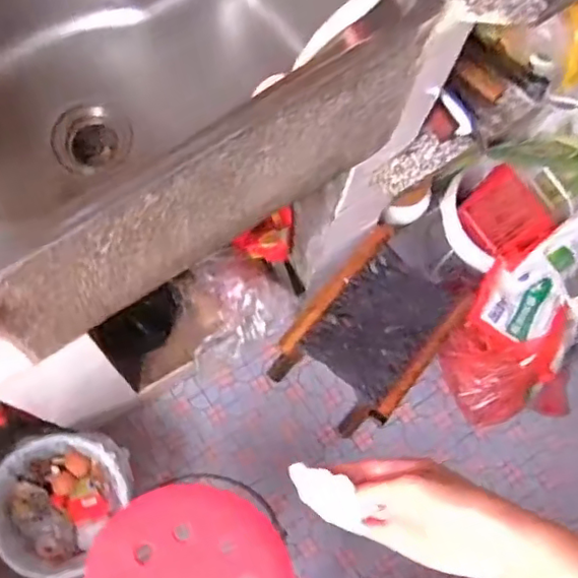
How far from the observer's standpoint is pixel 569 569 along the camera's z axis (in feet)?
1.319

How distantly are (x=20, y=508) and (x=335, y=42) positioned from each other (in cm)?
90.0

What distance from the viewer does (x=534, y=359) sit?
125.2cm

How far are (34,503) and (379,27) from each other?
917 millimetres

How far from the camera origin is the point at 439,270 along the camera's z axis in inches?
53.45

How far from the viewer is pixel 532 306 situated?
1.252 meters

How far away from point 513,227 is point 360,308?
0.320m

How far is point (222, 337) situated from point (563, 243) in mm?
663

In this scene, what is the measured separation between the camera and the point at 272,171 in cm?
74.0

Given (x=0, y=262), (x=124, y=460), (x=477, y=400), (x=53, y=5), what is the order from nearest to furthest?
1. (x=0, y=262)
2. (x=53, y=5)
3. (x=124, y=460)
4. (x=477, y=400)

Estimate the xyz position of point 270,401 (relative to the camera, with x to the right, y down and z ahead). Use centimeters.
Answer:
(-4.3, 25.7, 132.6)

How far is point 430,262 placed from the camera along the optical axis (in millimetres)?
1378

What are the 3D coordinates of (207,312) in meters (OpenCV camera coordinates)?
(-0.171, 0.052, 1.229)

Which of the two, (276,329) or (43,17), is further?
(276,329)

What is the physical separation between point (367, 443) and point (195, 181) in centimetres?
87.2

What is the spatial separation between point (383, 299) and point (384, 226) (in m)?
0.142

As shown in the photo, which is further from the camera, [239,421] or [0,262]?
[239,421]

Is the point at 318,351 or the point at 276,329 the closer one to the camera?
the point at 318,351

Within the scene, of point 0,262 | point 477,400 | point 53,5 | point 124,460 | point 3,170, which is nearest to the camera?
point 0,262

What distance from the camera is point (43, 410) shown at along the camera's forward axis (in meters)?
1.049

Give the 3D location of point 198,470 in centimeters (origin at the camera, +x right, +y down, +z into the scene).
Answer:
(-20.0, 40.2, 125.9)

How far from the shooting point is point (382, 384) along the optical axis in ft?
3.676

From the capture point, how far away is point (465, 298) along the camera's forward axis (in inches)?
49.01
